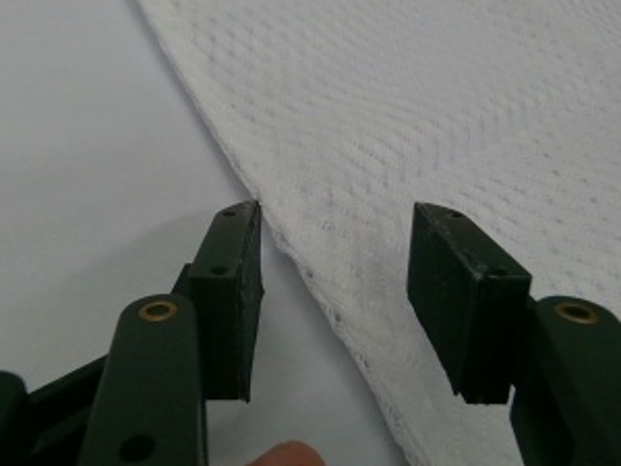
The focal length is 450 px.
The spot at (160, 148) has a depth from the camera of 5.2 in.
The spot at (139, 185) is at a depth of 5.0 in.
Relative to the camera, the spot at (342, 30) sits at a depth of 6.9 in.
